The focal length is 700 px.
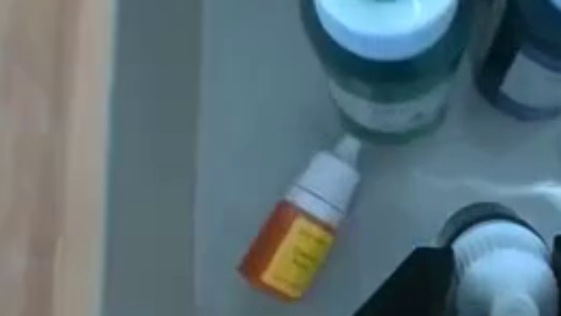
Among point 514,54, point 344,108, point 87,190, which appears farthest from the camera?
point 87,190

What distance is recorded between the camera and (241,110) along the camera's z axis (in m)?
0.21

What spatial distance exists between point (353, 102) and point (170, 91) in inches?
2.29

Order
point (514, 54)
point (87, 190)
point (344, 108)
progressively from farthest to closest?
point (87, 190) > point (344, 108) > point (514, 54)

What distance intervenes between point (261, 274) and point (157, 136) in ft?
0.15

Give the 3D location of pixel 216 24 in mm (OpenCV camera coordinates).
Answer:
(-18, -41, 220)

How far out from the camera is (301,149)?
8.31 inches

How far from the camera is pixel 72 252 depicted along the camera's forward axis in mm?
221

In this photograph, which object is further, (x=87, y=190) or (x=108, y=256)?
(x=87, y=190)

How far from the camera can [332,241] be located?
0.20m

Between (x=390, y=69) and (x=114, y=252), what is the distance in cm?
7.6

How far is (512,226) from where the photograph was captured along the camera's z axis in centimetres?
10.1

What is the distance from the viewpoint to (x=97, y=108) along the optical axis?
0.739ft

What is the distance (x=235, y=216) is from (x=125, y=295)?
0.05 metres

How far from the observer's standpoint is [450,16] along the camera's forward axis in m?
0.12

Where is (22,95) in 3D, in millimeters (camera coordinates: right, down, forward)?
(-75, -19, 230)

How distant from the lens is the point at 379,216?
205 millimetres

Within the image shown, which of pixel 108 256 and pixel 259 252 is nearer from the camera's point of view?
pixel 108 256

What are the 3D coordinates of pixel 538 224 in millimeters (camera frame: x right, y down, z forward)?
(76, 20, 197)

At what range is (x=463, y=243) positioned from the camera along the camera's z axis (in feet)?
0.33

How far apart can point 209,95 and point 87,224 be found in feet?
0.17

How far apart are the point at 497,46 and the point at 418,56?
4.6cm

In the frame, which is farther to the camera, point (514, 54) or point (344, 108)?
point (344, 108)
